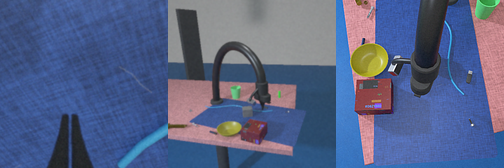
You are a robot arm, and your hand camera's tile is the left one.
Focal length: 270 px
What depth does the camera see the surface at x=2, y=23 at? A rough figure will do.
The surface at x=2, y=23 sits about 14 cm away.
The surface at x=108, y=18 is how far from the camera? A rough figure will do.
Approximately 14 cm.
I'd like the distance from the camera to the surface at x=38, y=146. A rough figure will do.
Around 21 cm.
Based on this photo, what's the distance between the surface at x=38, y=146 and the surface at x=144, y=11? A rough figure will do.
That's roughly 13 cm.
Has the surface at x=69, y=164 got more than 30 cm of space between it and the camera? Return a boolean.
False
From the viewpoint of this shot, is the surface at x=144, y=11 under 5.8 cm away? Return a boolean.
False
